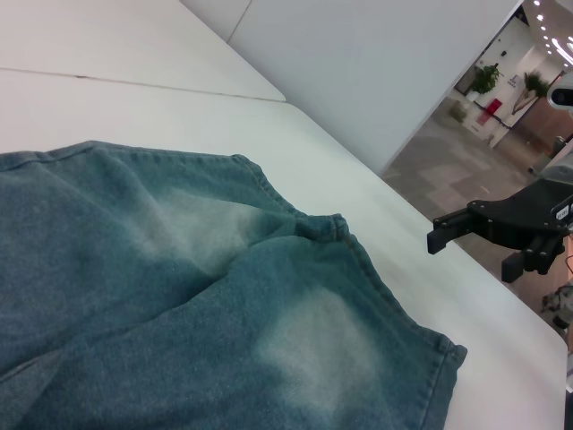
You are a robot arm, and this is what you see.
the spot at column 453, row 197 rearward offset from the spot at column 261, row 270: 2.515 m
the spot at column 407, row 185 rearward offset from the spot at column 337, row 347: 2.172 m
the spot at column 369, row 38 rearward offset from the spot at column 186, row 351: 0.583 m
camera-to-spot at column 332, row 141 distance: 0.878 m
